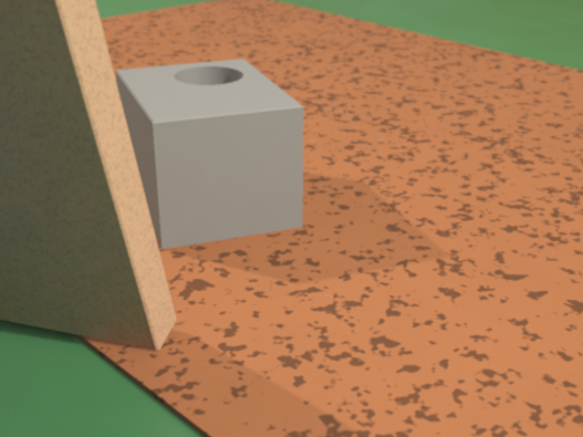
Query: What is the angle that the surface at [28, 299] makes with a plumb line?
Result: 16 degrees
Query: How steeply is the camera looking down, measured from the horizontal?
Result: 25 degrees
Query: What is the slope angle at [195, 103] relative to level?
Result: 0 degrees
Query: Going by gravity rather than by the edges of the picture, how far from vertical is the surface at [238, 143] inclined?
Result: 0 degrees
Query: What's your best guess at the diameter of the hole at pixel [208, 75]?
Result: 0.9 inches
